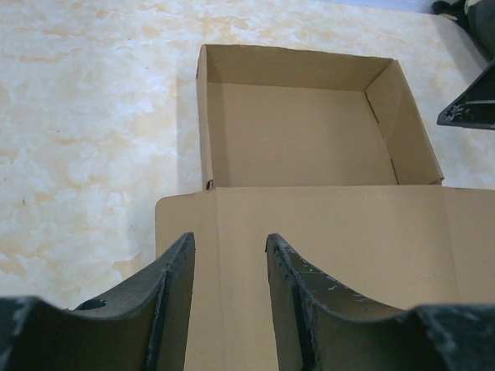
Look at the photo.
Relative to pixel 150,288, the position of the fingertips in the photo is higher.
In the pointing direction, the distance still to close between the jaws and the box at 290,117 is 29 cm.
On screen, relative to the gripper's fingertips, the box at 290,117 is higher.
